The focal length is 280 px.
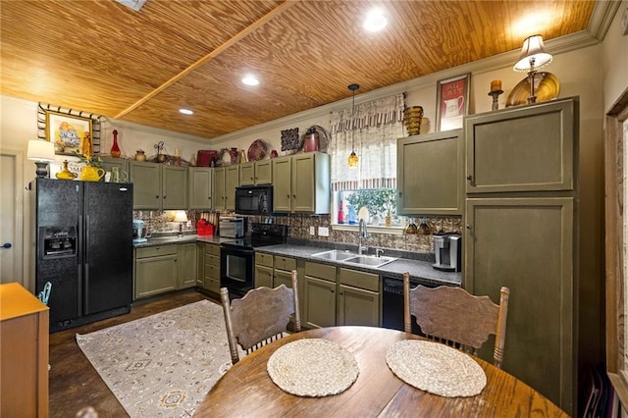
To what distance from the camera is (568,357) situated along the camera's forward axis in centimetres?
171

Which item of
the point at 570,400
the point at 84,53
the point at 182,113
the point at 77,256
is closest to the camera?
the point at 570,400

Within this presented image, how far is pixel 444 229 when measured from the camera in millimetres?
2732

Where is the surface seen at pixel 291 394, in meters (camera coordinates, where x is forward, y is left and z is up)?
(0.98, 0.08, -0.64)

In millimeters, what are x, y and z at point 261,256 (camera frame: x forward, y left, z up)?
(3543, 654, -593)

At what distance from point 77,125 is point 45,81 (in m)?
1.05

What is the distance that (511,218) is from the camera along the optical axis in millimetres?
1905

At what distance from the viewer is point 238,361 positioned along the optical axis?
1.24 m

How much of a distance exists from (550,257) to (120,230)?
445cm

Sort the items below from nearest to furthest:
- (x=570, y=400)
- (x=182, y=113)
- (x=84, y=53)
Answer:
1. (x=570, y=400)
2. (x=84, y=53)
3. (x=182, y=113)

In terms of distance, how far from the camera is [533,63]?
2.04m

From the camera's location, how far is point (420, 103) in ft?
9.61

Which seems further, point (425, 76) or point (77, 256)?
point (77, 256)

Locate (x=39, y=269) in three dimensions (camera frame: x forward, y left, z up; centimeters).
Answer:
(313, 302, -66)

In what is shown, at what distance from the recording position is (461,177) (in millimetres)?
2369

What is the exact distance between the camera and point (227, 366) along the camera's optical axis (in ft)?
8.41

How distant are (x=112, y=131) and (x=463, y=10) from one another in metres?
4.80

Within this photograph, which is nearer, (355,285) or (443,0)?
(443,0)

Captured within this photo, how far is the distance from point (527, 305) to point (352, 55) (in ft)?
7.44

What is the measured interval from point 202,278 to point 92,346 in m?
1.74

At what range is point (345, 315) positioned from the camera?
2744 mm

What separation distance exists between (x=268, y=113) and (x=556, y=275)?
3.55 meters
